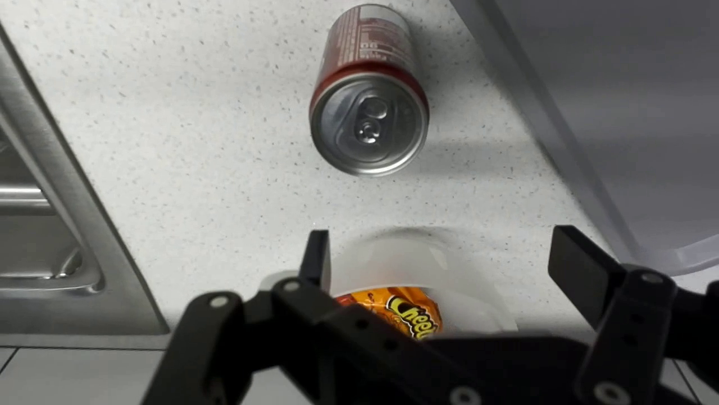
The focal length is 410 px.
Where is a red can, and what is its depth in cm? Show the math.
Position in the image: (367, 90)
Edge pixels: (309, 105), (419, 78)
Apparent span = √((419 − 309)² + (105 − 78)²) = 113 px
Physical span ≈ 4.9 cm
Distance from the camera = focal length × physical span ÷ apparent span = 410 × 4.9 ÷ 113 = 17.8 cm
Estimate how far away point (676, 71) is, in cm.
26.9
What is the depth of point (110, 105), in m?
0.297
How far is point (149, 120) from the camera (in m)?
0.304
